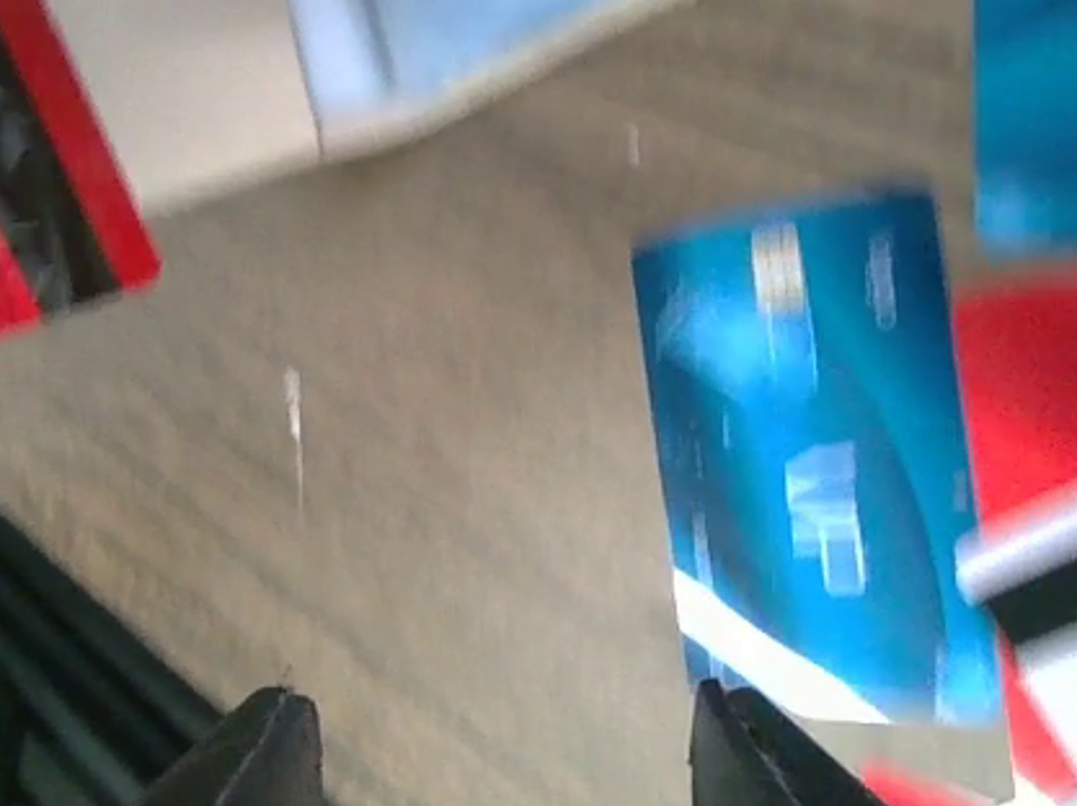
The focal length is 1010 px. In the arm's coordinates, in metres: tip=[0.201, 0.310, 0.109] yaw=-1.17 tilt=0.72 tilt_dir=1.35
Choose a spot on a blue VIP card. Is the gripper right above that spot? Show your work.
Blue VIP card: at (794, 321)
Going straight down, the gripper lands at: (824, 568)
Gap right in the picture: about -0.005 m
Gap up in the picture: about 0.041 m
Picture right, in the arm's axes = (cos(yaw), sin(yaw)) = (cos(-1.17), sin(-1.17)) = (0.390, -0.921)
Picture up, in the arm's axes = (-sin(yaw), cos(yaw)) = (0.921, 0.390)
Move = gap right * picture right + gap up * picture up = -0.005 * (0.390, -0.921) + 0.041 * (0.921, 0.390) = (0.036, 0.021) m
Target = tip + move = (0.201, 0.310) + (0.036, 0.021) = (0.237, 0.331) m
Length of the move = sqrt(0.036^2 + 0.021^2) = 0.042 m
Lined up (within 0.02 m)? 0.042 >= 0.02, so no
